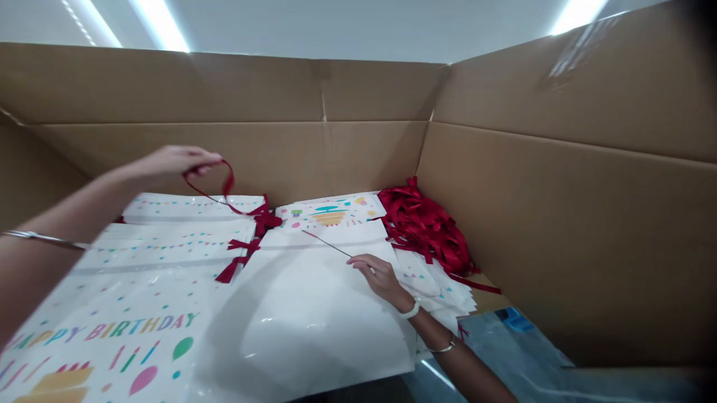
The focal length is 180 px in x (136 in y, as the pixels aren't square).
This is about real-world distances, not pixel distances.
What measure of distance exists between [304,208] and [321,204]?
0.07 meters

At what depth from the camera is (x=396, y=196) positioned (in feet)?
2.20

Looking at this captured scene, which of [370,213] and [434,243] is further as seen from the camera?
[370,213]

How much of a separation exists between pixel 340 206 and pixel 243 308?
1.632ft

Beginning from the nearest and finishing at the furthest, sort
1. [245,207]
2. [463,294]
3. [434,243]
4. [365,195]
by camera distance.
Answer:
[463,294]
[434,243]
[245,207]
[365,195]

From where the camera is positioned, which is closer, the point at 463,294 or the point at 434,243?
the point at 463,294

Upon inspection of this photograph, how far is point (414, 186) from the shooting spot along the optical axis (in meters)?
0.76

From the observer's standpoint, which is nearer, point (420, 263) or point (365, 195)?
point (420, 263)

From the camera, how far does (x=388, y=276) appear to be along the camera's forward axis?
31.5 cm

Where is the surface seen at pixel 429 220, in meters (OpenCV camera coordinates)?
(0.245, 0.079, 0.590)

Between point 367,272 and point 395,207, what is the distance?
37.7cm

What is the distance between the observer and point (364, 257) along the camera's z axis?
33.7 centimetres

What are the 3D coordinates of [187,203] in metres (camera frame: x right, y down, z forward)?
(-0.576, 0.005, 0.596)

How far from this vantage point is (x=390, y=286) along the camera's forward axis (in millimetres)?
316

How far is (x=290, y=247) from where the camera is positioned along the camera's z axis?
525 millimetres

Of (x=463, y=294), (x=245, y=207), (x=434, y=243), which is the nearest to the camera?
(x=463, y=294)

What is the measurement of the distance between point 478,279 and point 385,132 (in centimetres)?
65.4

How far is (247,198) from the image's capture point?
0.62 metres

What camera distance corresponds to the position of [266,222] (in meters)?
0.60

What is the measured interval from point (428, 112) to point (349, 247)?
61.9 centimetres

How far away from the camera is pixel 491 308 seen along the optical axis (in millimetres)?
413

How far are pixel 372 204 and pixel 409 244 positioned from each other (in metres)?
0.27

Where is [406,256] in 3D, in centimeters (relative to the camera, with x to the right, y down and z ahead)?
(14.0, 20.3, 49.4)
